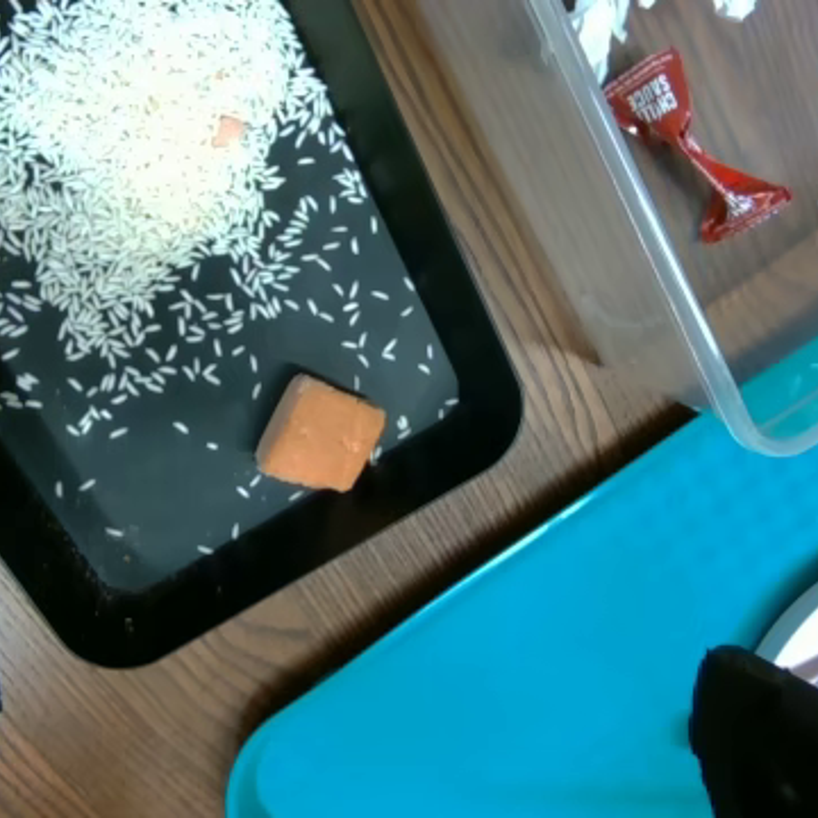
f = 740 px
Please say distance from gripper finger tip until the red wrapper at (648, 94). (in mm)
~265 millimeters
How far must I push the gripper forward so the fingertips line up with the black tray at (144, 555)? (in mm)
~167 millimeters
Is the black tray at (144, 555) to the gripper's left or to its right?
left
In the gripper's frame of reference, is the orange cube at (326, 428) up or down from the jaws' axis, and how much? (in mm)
down by 54 millimeters
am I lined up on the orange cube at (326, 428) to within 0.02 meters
nope
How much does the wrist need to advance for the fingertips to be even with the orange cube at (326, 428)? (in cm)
~17.2 centimeters
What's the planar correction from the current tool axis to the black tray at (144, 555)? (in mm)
left by 80 millimeters, down by 108 millimeters
